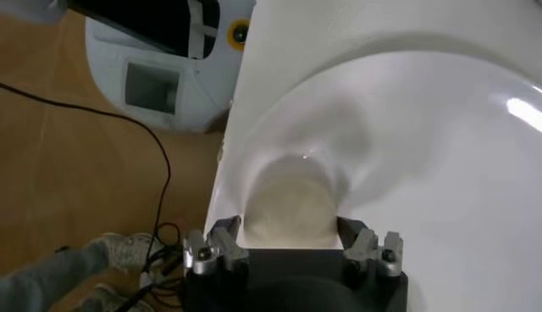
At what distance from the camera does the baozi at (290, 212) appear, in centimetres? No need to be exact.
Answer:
23 centimetres.
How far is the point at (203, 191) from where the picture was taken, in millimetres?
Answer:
1071 millimetres.
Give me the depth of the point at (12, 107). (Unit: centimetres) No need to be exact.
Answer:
120 centimetres.
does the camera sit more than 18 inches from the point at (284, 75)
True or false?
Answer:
False.
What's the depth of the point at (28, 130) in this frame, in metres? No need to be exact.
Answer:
1.19 metres.
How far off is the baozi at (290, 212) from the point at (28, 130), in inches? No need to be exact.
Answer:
57 inches.
